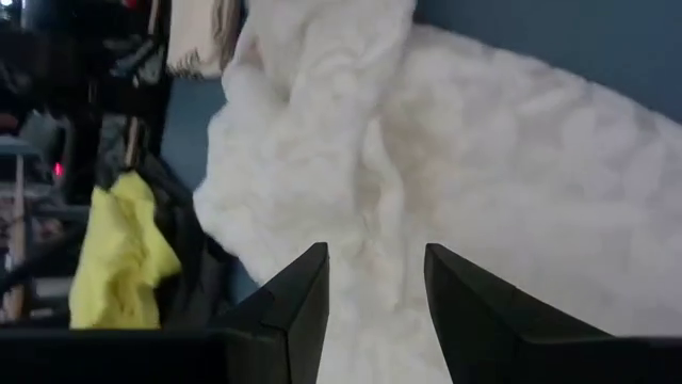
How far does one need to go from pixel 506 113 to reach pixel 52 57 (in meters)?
0.503

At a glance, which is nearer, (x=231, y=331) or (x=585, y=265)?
(x=231, y=331)

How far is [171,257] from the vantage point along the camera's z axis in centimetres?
31.7

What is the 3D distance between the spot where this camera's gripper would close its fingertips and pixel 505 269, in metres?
0.085

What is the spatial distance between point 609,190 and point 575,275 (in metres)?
0.037

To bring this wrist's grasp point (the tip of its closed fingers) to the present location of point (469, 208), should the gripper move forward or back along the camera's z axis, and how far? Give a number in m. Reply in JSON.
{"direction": "forward", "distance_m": 0.064}

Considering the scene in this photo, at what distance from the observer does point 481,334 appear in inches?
2.72

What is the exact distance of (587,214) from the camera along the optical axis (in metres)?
0.139

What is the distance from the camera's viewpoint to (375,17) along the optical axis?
19.6 cm

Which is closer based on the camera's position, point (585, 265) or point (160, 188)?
point (585, 265)

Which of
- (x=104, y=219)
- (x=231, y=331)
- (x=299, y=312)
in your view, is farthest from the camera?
(x=104, y=219)

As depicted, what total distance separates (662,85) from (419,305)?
0.142 m

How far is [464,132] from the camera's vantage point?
0.582 ft

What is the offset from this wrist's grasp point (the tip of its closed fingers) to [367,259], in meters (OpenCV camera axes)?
(0.005, 0.021, 0.099)

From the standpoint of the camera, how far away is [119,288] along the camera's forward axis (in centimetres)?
31.1

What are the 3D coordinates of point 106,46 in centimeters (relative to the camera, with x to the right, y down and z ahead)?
(-31.1, -19.4, 45.1)

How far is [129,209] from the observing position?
372 mm

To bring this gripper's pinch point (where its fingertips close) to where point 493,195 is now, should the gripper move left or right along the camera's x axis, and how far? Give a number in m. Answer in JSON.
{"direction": "right", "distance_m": 0.063}

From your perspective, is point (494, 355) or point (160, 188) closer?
point (494, 355)

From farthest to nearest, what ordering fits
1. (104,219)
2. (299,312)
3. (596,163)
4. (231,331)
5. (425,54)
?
(104,219) → (425,54) → (596,163) → (299,312) → (231,331)

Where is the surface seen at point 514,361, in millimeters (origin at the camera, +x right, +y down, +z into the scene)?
(30, 29, 59)

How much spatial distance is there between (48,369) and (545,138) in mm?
172

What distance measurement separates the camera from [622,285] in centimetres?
13.0

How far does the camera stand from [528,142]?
0.156 meters

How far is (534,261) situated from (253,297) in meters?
0.134

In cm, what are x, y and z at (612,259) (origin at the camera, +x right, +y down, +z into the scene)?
(10.5, 2.6, 13.3)

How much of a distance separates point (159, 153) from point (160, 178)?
0.090 metres
